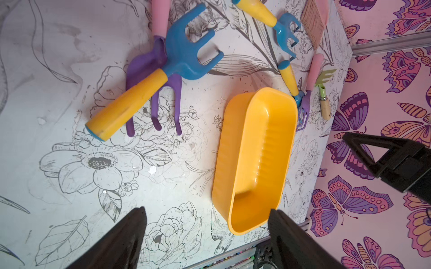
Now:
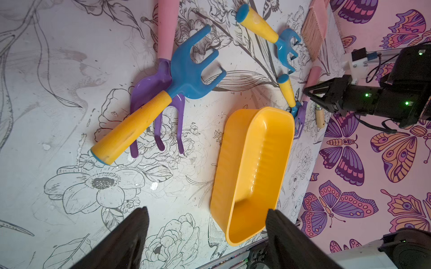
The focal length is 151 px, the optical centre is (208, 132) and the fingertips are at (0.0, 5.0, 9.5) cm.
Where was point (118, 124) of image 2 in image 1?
[113, 101]
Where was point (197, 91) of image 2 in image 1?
[193, 71]
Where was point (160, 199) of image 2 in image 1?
[159, 184]
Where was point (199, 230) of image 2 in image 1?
[201, 220]
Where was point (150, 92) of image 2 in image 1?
[145, 70]
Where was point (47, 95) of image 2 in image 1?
[41, 68]
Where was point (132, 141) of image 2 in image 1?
[127, 119]
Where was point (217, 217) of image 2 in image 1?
[219, 207]
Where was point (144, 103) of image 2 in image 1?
[140, 81]
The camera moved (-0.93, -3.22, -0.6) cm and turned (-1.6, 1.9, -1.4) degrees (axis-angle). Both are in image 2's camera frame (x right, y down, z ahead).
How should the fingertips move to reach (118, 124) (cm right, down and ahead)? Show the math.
In image 1: (113, 101)
Lens distortion: small
Without the rotation = (113, 101) rotated by (1.6, -1.9, 1.4) degrees = (106, 93)
Parallax in y = 93 − 124 = -31 px
Pixels from centre = 93 − 132 = -39 px
Depth = (focal length × move down − pixels from centre × move ahead) / parallax = (151 × (-3.22) − (-39) × (-0.6)) / (-31) = (-486.22 − 23.4) / (-31) = -509.62 / (-31) = 16.4 cm
Right of the camera ≈ -9.8 cm
Down from the camera ≈ -0.7 cm
From the fingertips = (right, down, depth) − fingertips = (-9.8, -0.7, 16.4) − (0.0, 5.0, 9.5) = (-9.8, -5.7, 6.9) cm
Between the fingers? no
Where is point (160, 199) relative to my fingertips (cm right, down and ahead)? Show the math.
In image 1: (159, 184)
Lens distortion: small
Without the rotation = (159, 184) rotated by (1.6, -1.9, 1.4) degrees = (153, 179)
Parallax in y = 179 − 199 = -20 px
Pixels from centre = 179 − 132 = 47 px
Depth = (focal length × move down − pixels from centre × move ahead) / parallax = (151 × (-3.22) − 47 × (-0.6)) / (-20) = (-486.22 − (-28.2)) / (-20) = -458.02 / (-20) = 22.9 cm
Right of the camera ≈ -7.3 cm
Down from the camera ≈ 9.5 cm
From the fingertips = (right, down, depth) − fingertips = (-7.3, 9.5, 22.9) − (0.0, 5.0, 9.5) = (-7.3, 4.5, 13.4) cm
Between the fingers? no
